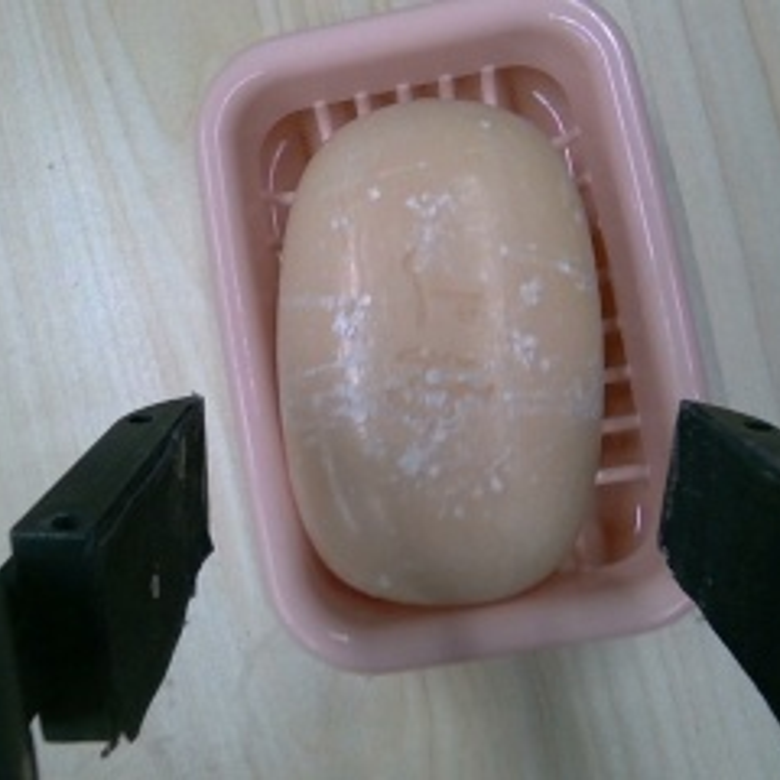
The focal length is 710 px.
1. What is the distance between the dish at pixel (238,245) and the soap at pixel (433,349), measured point to point? Roughly is fine.
Approximately 43 mm
2. Measure the width of the soap from the image. Roughly is fine.
Approximately 56 mm
3. distance from camera to the dish? Roughly is fine.
Approximately 132 mm
4. longest dimension the soap
Roughly is fine.
Approximately 90 mm
